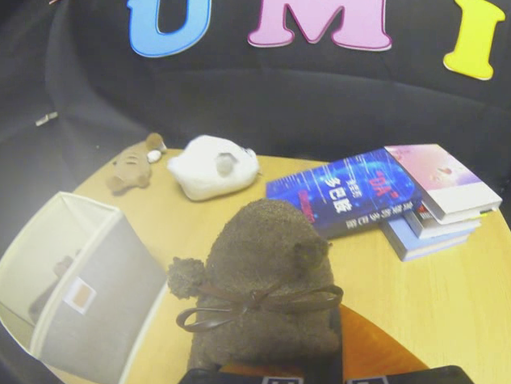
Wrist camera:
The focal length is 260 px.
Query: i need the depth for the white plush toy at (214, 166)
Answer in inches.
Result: Roughly 20.4 inches.
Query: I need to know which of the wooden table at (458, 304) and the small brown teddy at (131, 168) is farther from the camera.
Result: The small brown teddy.
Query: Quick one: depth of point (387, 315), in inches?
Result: Roughly 11.6 inches.
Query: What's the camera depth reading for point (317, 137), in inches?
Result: Roughly 28.2 inches.
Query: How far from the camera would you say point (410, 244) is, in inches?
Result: Roughly 14.0 inches.
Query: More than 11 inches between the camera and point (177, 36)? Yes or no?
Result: Yes.
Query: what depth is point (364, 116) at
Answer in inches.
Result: Roughly 25.1 inches.
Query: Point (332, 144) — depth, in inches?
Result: Roughly 28.2 inches.
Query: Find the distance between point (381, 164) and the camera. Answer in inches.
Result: Roughly 17.9 inches.
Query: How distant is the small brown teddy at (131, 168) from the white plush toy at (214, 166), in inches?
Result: Roughly 10.9 inches.
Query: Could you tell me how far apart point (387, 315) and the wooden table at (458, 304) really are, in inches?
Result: Roughly 4.6 inches.
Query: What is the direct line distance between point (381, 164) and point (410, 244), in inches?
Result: Roughly 7.3 inches.
